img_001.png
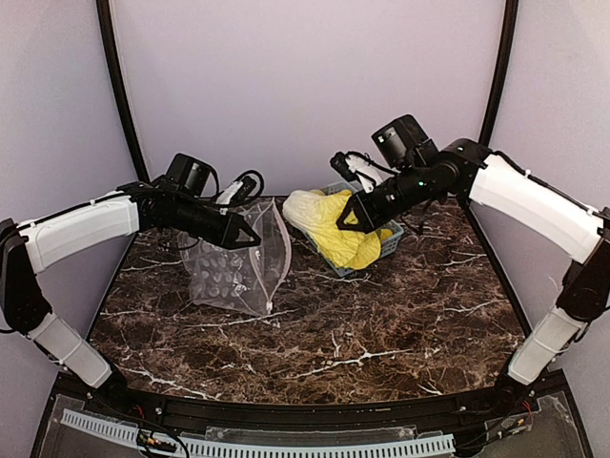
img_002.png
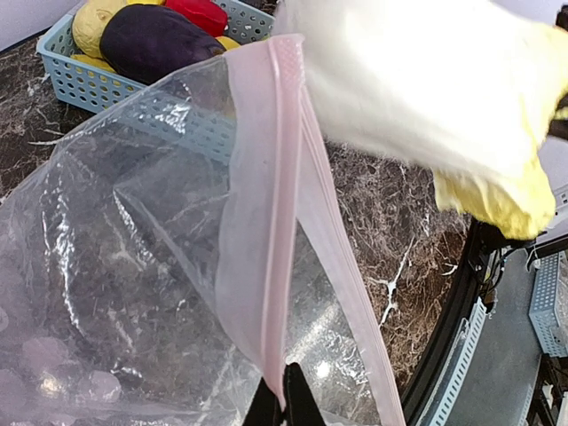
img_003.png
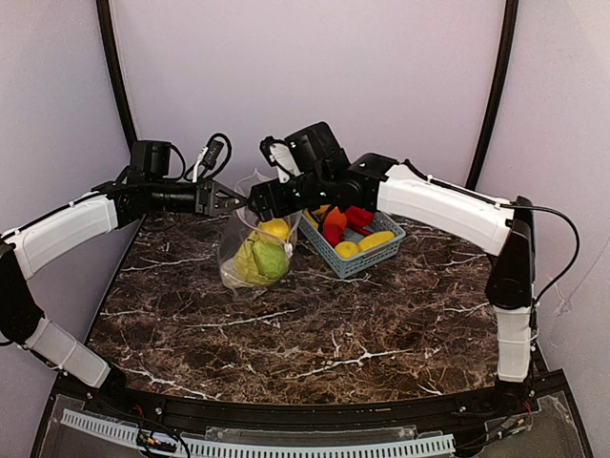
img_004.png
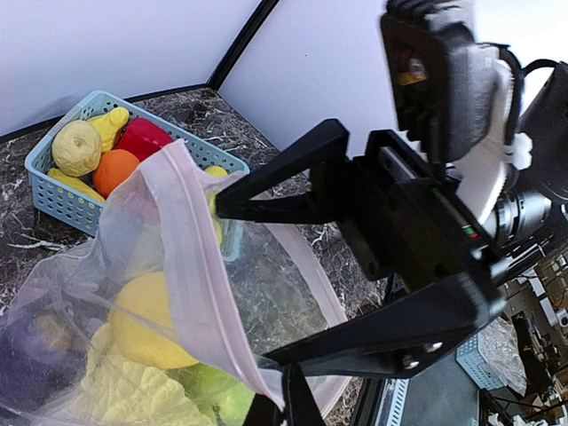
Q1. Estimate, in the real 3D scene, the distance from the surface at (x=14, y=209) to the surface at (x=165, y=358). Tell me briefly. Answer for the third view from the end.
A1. Close to 0.206 metres.

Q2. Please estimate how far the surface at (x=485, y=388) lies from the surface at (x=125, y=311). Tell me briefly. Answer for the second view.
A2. 0.603 metres

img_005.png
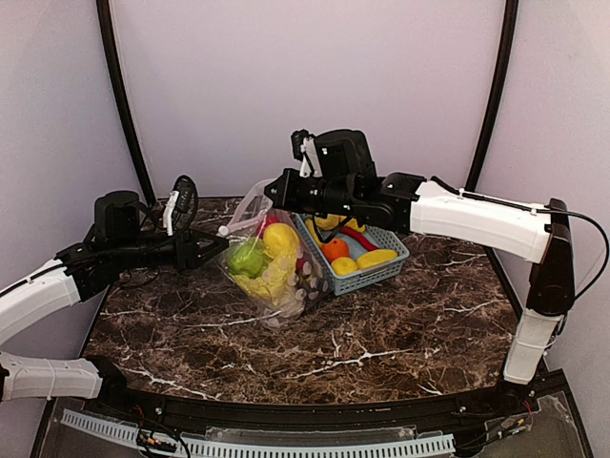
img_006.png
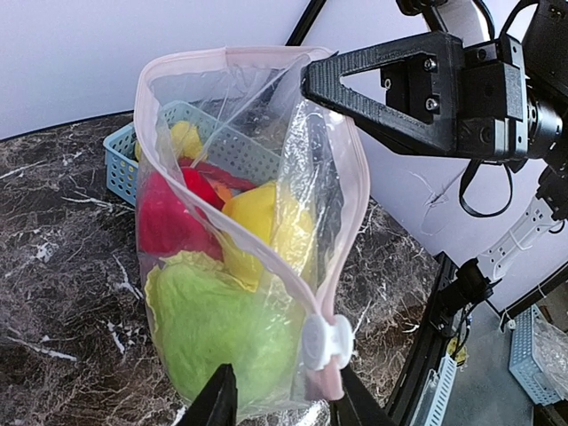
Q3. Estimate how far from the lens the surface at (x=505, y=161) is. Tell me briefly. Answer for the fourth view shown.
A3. Close to 0.092 metres.

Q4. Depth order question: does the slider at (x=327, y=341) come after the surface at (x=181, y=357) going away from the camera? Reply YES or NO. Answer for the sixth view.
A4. NO.

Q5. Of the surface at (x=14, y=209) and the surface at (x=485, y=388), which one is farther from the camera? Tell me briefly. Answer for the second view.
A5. Probably the surface at (x=485, y=388).

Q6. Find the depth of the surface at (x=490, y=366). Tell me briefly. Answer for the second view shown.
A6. Approximately 0.437 metres.

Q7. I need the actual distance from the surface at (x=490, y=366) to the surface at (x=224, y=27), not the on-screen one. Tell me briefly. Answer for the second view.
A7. approx 0.725 metres

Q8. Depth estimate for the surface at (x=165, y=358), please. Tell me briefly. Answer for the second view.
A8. 0.240 metres from the camera.

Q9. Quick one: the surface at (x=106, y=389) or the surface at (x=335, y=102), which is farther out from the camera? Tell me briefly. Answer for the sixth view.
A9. That's the surface at (x=106, y=389).

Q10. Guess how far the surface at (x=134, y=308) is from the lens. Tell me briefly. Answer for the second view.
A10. About 0.246 metres from the camera.

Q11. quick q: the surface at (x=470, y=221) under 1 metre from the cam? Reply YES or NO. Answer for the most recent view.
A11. YES.

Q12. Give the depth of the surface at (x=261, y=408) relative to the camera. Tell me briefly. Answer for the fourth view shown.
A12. 0.065 metres from the camera.

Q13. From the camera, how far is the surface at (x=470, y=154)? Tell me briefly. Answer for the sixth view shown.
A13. 0.124 metres.

